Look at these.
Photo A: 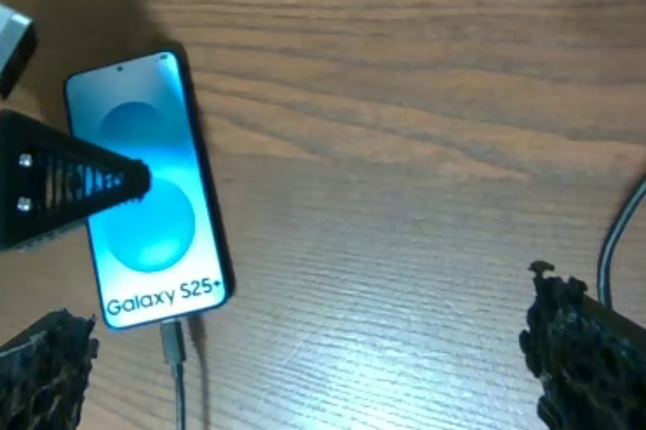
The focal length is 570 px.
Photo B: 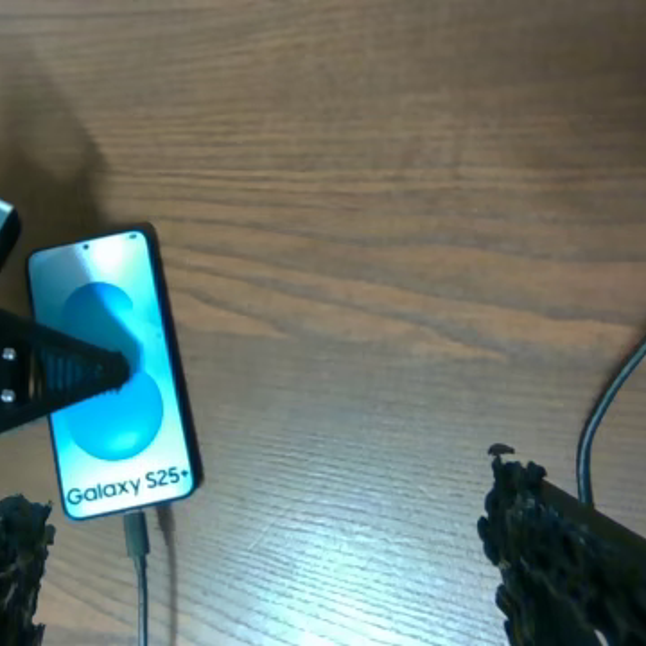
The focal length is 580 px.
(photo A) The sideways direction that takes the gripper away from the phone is right.
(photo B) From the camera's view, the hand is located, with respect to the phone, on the right.
